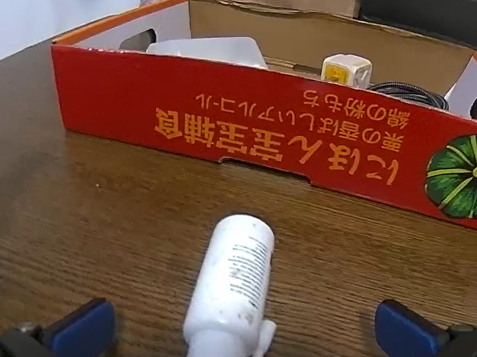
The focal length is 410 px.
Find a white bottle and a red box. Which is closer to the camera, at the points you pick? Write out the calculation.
White bottle: at (232, 293), depth ~ 14.6 cm
Red box: at (300, 135), depth ~ 22.9 cm
Compare the depths: 14.6 < 22.9
Closer: white bottle
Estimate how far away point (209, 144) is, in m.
0.254
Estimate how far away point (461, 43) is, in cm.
42.3
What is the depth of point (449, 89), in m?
0.383
